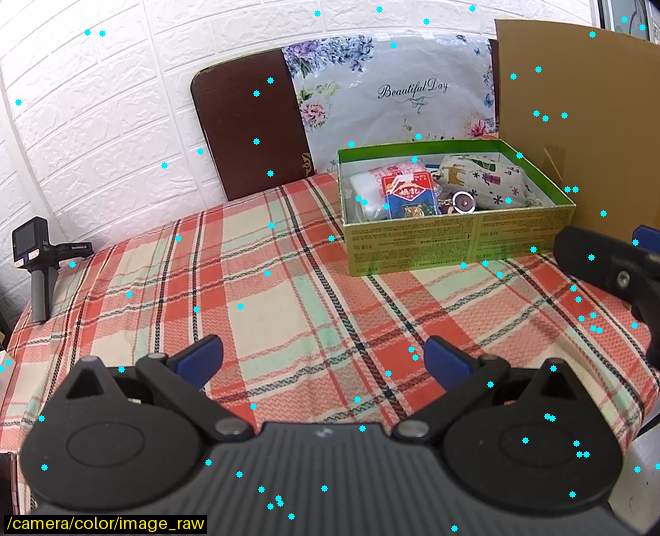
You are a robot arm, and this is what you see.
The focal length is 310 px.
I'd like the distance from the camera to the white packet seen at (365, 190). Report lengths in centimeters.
36.8

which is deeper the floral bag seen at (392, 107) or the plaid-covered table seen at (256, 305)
floral bag

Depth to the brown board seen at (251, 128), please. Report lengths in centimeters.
49.0

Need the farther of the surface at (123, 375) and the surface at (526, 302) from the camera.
surface at (526, 302)

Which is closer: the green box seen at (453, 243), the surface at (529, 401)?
surface at (529, 401)

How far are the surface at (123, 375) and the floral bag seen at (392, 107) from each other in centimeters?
60.8

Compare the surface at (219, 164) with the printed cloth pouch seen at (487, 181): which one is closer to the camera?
printed cloth pouch seen at (487, 181)

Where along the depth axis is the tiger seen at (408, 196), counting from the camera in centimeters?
33.4

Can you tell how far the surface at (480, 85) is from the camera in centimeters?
55.1

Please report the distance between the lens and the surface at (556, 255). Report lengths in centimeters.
9.5

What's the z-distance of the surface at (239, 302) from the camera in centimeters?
33.2

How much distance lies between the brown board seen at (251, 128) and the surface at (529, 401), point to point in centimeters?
54.0

